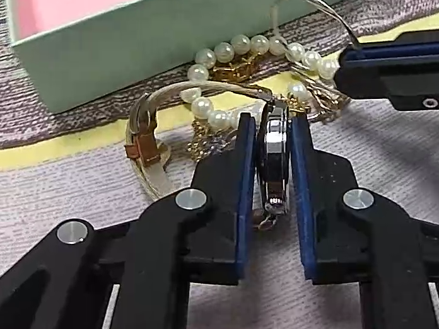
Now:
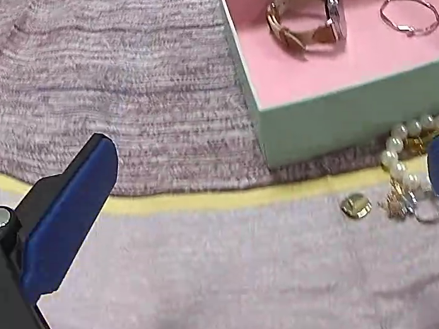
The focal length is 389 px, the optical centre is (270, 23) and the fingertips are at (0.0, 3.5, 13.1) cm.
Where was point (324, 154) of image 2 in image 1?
[117, 91]
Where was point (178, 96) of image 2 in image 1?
out of view
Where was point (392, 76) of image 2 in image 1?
out of view
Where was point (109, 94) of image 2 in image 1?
out of view
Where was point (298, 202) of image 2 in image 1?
[82, 156]
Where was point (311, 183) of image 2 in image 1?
[99, 130]
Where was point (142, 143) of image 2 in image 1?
out of view
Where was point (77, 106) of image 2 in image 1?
out of view
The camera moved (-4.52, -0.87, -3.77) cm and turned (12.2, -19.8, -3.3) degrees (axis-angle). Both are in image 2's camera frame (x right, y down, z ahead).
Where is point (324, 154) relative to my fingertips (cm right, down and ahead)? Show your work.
In image 1: (117, 91)
Lens distortion: too large to triangulate
Estimated depth ≈ 21.0 cm
Right of the camera ≈ 3.1 cm
Down from the camera ≈ 7.4 cm
Offset = (right, down, depth) - fingertips = (3.1, 7.4, 21.0) - (0.0, 3.5, 13.1) = (3.1, 3.9, 7.9) cm
Between the fingers? no
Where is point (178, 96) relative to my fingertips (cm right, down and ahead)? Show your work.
In image 1: out of view, so can't triangulate
Estimated depth ≈ 25.6 cm
Right of the camera ≈ -6.2 cm
Down from the camera ≈ 5.0 cm
Offset = (right, down, depth) - fingertips = (-6.2, 5.0, 25.6) - (0.0, 3.5, 13.1) = (-6.2, 1.5, 12.5) cm
Between the fingers? no
